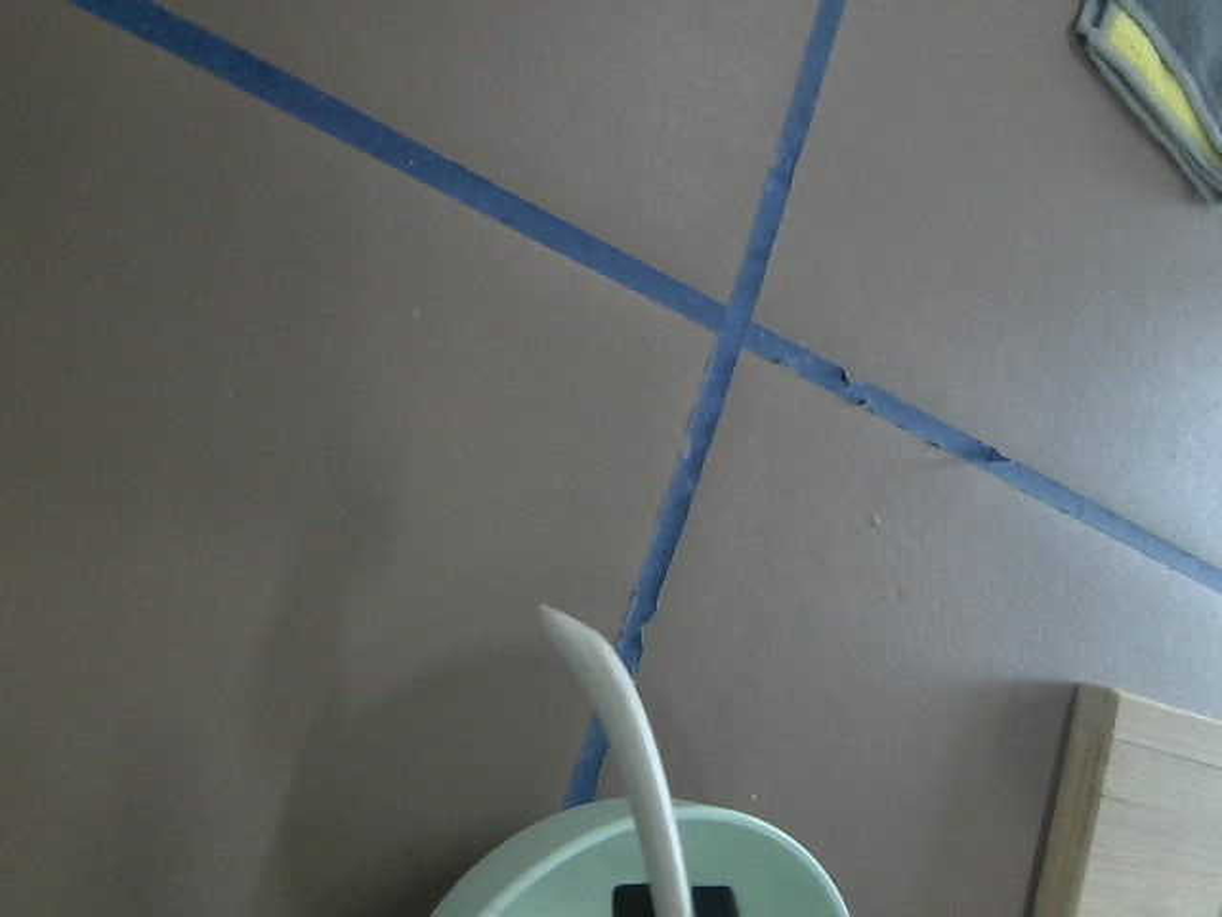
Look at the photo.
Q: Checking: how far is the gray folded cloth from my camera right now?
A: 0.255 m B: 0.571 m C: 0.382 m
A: C
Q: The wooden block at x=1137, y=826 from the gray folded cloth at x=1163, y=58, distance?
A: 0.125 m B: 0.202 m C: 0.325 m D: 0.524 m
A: C
